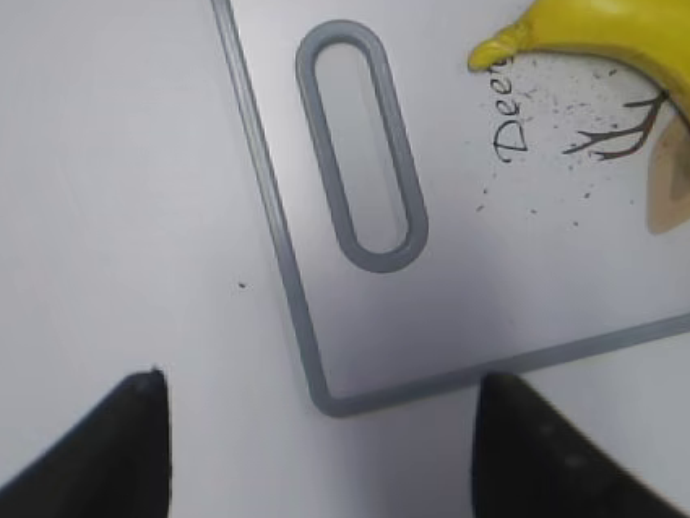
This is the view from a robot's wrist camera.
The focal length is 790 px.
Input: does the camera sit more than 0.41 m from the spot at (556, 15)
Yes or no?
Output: No
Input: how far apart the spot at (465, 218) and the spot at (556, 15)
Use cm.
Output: Close to 9.1 cm.
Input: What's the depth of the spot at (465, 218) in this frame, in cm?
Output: About 34.8 cm.
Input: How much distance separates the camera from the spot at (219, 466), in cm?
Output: Roughly 35.9 cm from the viewpoint.
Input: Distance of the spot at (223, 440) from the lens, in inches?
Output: The spot at (223, 440) sits about 14.1 in away.
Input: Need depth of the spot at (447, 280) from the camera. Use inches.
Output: The spot at (447, 280) sits about 13.8 in away.
